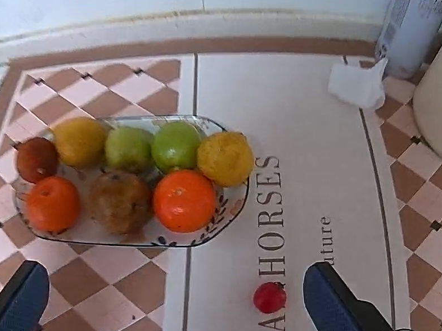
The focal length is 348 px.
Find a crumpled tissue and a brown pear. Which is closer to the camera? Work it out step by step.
Crumpled tissue: at (357, 83), depth ≈ 41.9 cm
Brown pear: at (119, 203), depth ≈ 32.8 cm
Depths: 32.8 < 41.9
Closer: brown pear
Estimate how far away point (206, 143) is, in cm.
33.9
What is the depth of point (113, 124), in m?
0.42
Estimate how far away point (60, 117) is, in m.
0.47
